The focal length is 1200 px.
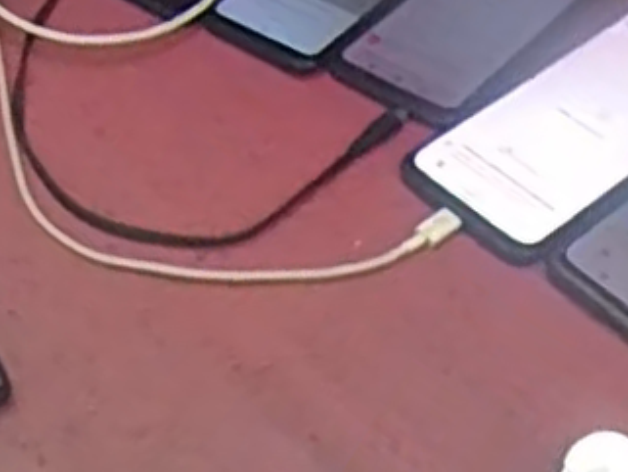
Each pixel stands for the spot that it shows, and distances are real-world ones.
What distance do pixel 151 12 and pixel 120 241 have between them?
154mm

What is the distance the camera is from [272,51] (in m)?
0.608

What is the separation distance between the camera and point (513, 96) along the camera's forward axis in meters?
0.578

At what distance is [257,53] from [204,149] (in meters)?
0.072

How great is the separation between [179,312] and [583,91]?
0.221 m

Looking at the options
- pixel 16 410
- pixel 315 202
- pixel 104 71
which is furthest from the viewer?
pixel 104 71

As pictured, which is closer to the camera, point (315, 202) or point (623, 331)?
point (623, 331)

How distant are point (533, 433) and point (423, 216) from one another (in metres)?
0.112

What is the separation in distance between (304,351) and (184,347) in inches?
1.93

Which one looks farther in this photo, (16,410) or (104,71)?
(104,71)

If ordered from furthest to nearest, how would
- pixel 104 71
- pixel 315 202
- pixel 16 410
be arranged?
pixel 104 71 > pixel 315 202 > pixel 16 410

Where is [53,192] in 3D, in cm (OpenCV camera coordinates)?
(-11.8, -1.9, 54.1)

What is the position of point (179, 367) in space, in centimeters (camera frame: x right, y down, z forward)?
(-5.5, 5.3, 49.3)

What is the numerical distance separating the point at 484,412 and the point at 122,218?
0.180 meters

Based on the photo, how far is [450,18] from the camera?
24.26 inches

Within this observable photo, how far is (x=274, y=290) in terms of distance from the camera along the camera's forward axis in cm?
51.7

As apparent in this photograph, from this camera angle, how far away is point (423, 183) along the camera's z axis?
547 mm

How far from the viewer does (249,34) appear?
2.023 ft

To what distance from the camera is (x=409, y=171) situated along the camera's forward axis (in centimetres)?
55.1

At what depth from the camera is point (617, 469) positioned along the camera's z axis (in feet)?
1.384

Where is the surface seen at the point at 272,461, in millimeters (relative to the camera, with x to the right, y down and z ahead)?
(-16, 85, 466)

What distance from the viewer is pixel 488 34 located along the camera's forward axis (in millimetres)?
605
